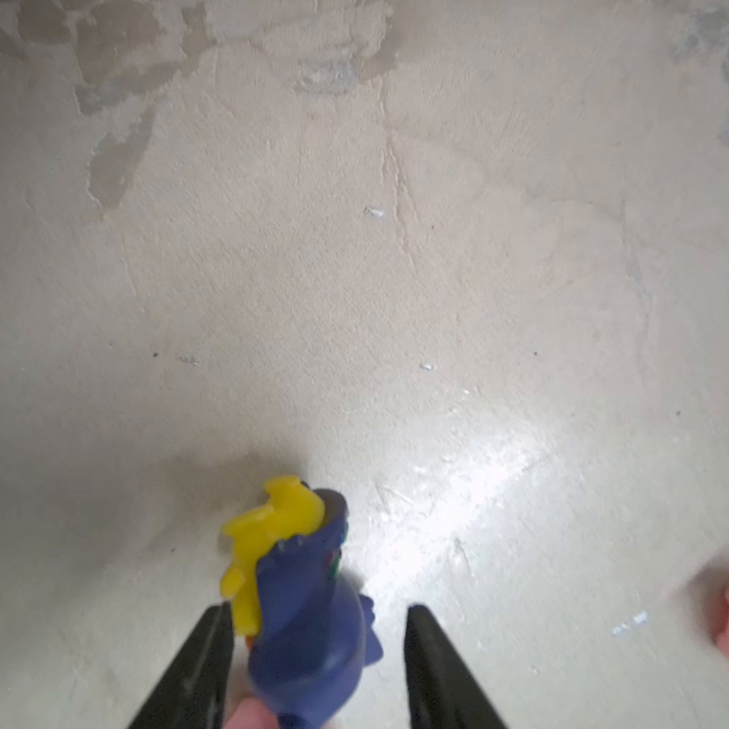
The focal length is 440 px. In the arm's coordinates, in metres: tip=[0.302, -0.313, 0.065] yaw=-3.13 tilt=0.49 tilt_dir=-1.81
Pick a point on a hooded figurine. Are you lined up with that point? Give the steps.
Hooded figurine: pixel (300, 636)
Spot straight below the gripper: (306, 552)
Offset right in the image: about -0.002 m
Offset up in the image: about -0.017 m
Image right, in the arm's axes = (cos(yaw), sin(yaw)) = (cos(-3.13), sin(-3.13)) = (-1.000, -0.012)
Image up, in the arm's axes = (-sin(yaw), cos(yaw)) = (0.012, -1.000)
Move = offset right * image right + offset up * image up = -0.002 * (-1.000, -0.012) + (-0.017) * (0.012, -1.000) = (0.002, 0.017) m
Goal = tip + move = (0.302, -0.313) + (0.002, 0.017) = (0.304, -0.296) m
Length of the move = sqrt(0.002^2 + 0.017^2) = 0.017 m
Lined up (within 0.02 m)? 0.017 < 0.02, so yes
